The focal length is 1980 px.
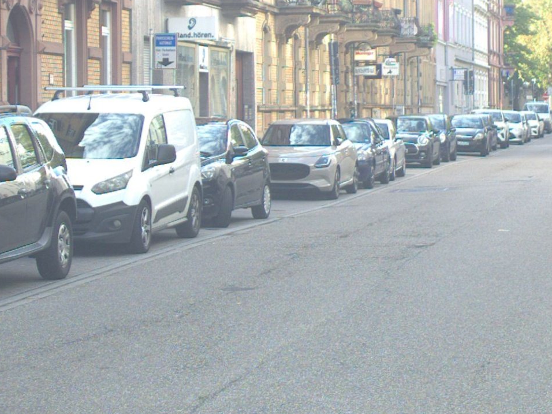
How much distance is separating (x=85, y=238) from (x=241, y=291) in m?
2.40

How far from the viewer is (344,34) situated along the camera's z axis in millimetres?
63799

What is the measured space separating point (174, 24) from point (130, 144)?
18.4 metres

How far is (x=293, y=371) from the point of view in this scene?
12107 millimetres

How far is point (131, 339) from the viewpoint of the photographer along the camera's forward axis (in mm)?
14196

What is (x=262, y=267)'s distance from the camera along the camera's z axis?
20147 millimetres

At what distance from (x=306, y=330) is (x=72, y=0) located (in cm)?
2179

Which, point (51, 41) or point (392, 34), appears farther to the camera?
point (392, 34)

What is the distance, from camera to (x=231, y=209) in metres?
27.1

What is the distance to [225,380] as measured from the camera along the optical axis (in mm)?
11687

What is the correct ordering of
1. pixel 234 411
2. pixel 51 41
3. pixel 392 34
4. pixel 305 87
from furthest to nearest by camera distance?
pixel 392 34 → pixel 305 87 → pixel 51 41 → pixel 234 411

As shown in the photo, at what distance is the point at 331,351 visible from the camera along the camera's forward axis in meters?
13.1

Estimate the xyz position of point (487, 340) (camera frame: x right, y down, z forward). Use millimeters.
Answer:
(1472, 925, 13859)

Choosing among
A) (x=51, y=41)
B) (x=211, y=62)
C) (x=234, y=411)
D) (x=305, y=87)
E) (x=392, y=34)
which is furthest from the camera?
(x=392, y=34)

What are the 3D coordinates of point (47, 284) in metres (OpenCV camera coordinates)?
(-2.17, 0.73, 18.77)

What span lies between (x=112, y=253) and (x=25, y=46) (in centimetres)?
1096

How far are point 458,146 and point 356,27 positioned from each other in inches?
241

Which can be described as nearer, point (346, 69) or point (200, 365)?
point (200, 365)

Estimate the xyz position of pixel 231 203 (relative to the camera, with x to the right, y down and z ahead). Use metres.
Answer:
(-0.61, -0.04, 27.02)

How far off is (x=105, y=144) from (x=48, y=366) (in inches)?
460

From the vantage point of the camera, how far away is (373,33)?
69.9m

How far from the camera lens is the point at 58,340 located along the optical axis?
14.2m

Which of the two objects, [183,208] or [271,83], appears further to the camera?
[271,83]
